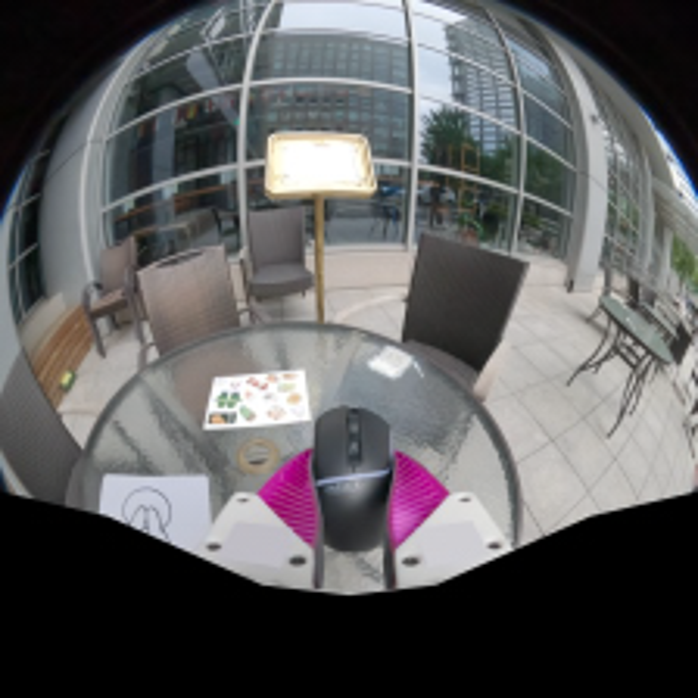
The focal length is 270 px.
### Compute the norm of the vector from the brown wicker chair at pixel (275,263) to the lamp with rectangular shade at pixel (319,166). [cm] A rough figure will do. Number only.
159

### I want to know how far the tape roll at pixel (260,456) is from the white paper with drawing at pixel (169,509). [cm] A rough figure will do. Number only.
20

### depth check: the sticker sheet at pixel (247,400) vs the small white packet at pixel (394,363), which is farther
small white packet

